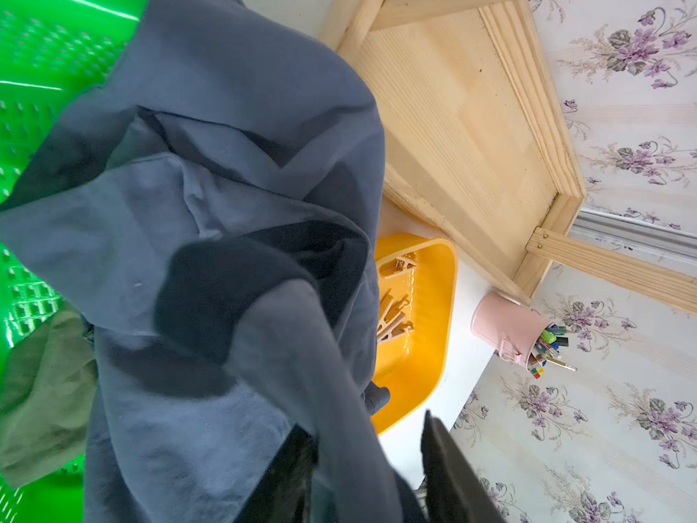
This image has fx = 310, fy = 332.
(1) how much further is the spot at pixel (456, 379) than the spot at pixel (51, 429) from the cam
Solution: 15.8 inches
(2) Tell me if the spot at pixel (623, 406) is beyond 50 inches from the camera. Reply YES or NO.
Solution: NO
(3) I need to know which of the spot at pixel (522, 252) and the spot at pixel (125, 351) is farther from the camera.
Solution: The spot at pixel (522, 252)
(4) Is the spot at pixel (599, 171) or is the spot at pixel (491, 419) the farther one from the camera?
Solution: The spot at pixel (491, 419)
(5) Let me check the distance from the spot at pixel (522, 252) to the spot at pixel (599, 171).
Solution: 8.4 inches
